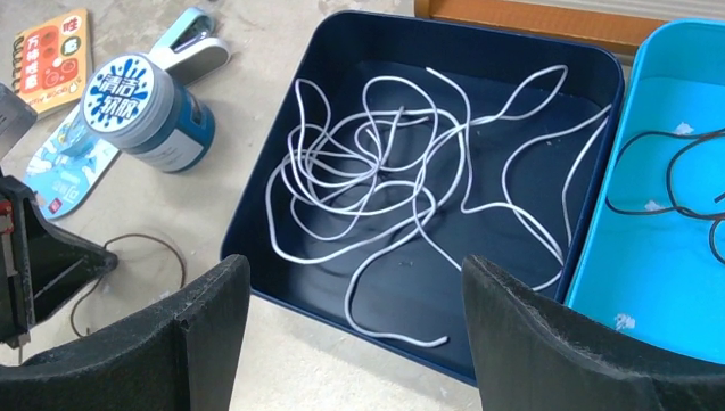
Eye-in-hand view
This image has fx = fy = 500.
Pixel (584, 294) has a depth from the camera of 27.3 cm.
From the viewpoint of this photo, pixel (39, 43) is 47.0 cm away.
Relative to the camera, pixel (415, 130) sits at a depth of 32.9 cm.
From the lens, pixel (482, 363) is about 12.5 cm away.
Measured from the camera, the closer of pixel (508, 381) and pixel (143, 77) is pixel (508, 381).
